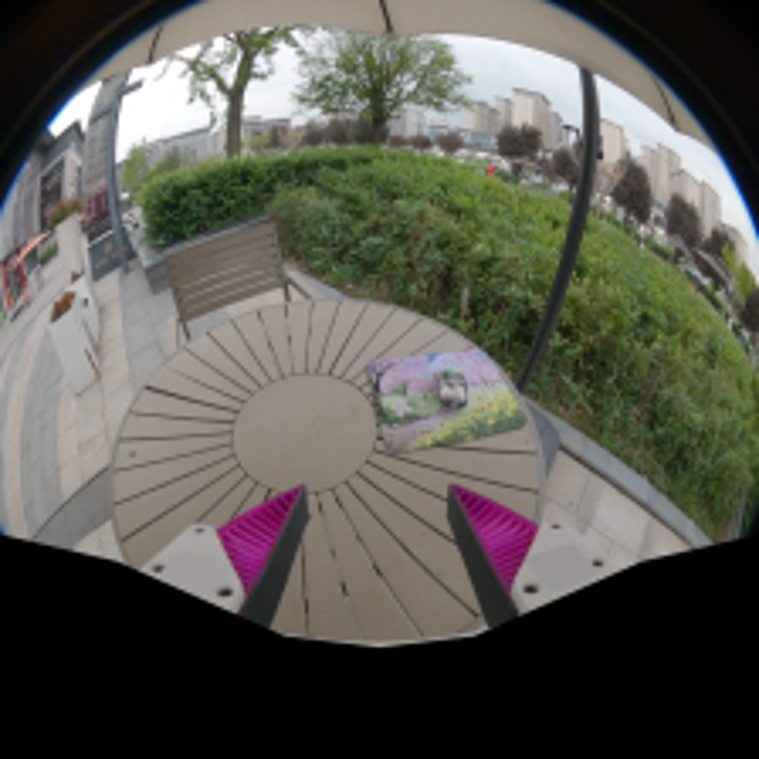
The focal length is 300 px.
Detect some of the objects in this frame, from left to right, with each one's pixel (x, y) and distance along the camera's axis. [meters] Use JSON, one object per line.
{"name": "brown wooden chair", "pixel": [238, 262], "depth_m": 1.048}
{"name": "green tree", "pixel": [259, 140], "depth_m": 3.714}
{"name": "colorful floral placemat", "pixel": [411, 415], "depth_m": 0.512}

